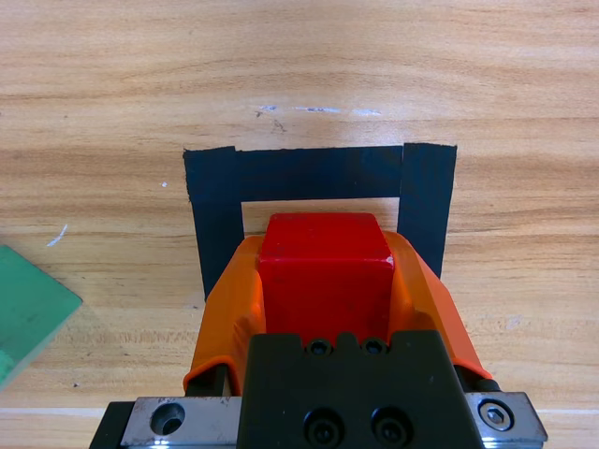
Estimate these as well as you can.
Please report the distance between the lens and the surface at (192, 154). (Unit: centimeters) 14.0 cm
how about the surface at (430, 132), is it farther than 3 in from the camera yes
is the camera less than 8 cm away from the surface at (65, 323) no
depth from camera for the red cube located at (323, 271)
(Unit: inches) 4.3 in
